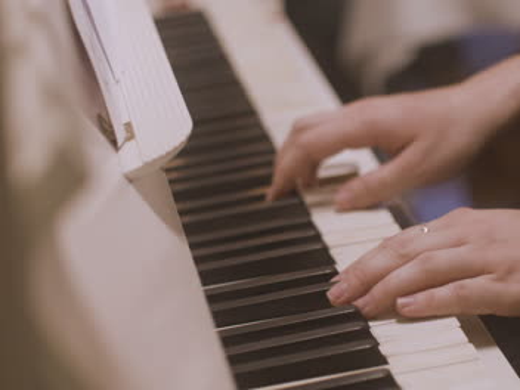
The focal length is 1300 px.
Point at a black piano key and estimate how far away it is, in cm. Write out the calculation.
Position in the image: (299, 343)
Opposite edges: (226, 356), (368, 330)
Apparent size = √((368 - 226)² + (356 - 330)²) = 144 px
Physical size ≈ 7.8 cm
Depth = focal length · physical size / apparent size = 1300 · 7.8 / 144 = 70.4 cm
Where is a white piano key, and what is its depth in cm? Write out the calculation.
Position in the image: (432, 358)
Opposite edges: (389, 365), (476, 352)
Apparent size = √((476 - 389)² + (365 - 352)²) = 88 px
Physical size ≈ 4.8 cm
Depth = focal length · physical size / apparent size = 1300 · 4.8 / 88 = 70.9 cm
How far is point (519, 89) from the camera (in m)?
0.880
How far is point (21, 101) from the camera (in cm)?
60.6
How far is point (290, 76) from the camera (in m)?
1.020
